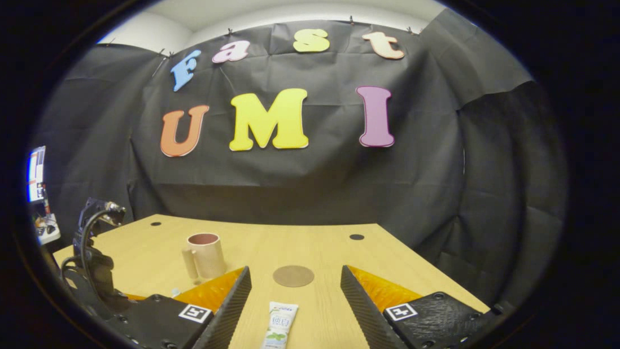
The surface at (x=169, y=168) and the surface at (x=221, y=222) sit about 18.2 in from each other.
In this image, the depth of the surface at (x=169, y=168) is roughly 29.4 in.
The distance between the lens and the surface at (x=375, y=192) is 27.1 in.
